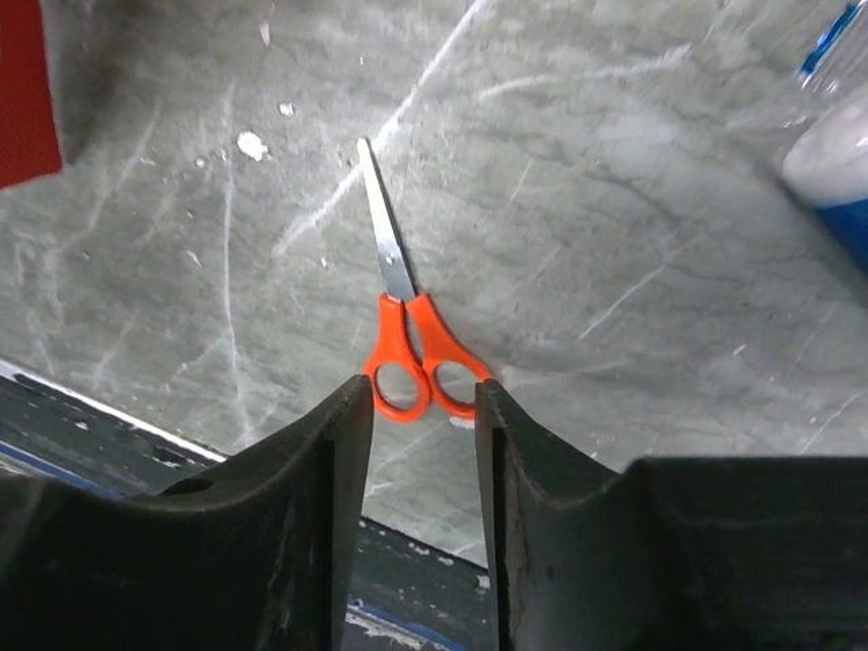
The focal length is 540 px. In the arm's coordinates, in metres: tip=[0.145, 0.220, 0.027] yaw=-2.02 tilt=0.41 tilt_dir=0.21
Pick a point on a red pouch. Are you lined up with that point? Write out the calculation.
Red pouch: pixel (29, 136)
Spot straight below the gripper: (449, 346)
Gap right in the picture ~ -0.109 m
Gap up in the picture ~ 0.061 m
Picture right, in the arm's axes = (cos(yaw), sin(yaw)) = (cos(-2.02), sin(-2.02)) = (-0.434, -0.901)
Picture up, in the arm's axes = (-sin(yaw), cos(yaw)) = (0.901, -0.434)
Move = gap right * picture right + gap up * picture up = -0.109 * (-0.434, -0.901) + 0.061 * (0.901, -0.434) = (0.102, 0.072) m
New position = tip + move = (0.145, 0.220) + (0.102, 0.072) = (0.247, 0.292) m
Length of the move = sqrt(0.102**2 + 0.072**2) = 0.125 m
Lined up (within 0.02 m)? 0.125 >= 0.02, so no
